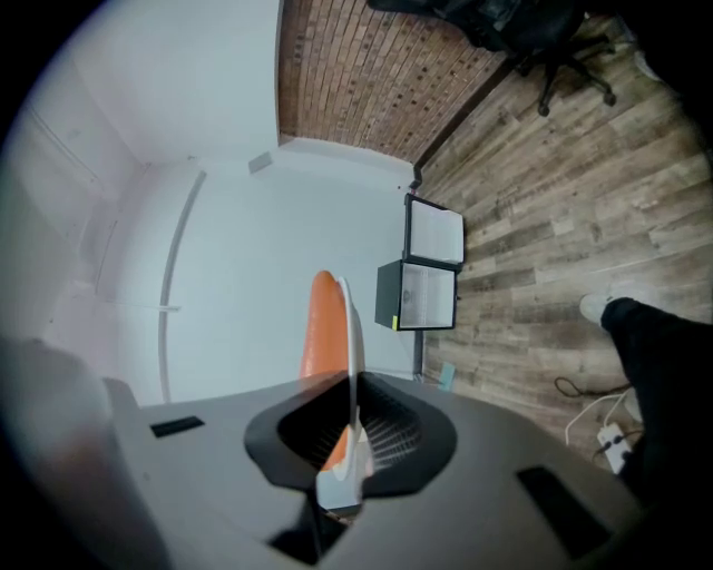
(1) How far does pixel <293, 146> lie from the point of view of this shot?
Solution: ~1180 mm.
(2) What's the straight distance from pixel <465, 355> over to pixel <365, 183>?
Solution: ~1658 mm.
(3) Distance of pixel <365, 183> from the lens?
Solution: ~1472 mm.
(4) am i right that pixel <455, 190> is further from camera than pixel <465, 355>
(yes/no)
Solution: Yes.
